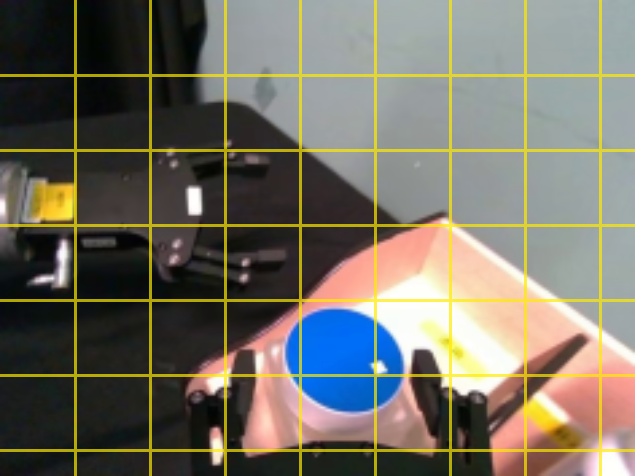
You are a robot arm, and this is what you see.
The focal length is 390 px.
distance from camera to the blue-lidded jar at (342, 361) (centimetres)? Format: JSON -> {"result_cm": 13.8}
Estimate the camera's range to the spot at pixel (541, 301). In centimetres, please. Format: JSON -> {"result_cm": 22.3}
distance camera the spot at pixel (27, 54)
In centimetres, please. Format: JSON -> {"result_cm": 65.7}
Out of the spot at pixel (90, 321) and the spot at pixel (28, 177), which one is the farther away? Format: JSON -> {"result": "spot at pixel (90, 321)"}
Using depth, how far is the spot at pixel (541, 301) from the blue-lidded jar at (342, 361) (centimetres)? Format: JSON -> {"result_cm": 14.7}
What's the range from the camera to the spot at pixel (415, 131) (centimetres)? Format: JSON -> {"result_cm": 44.1}
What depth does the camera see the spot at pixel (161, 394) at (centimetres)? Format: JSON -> {"result_cm": 28.8}
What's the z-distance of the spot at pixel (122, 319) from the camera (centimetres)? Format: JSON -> {"result_cm": 33.3}
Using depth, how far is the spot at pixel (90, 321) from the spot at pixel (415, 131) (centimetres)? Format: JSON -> {"result_cm": 37.5}
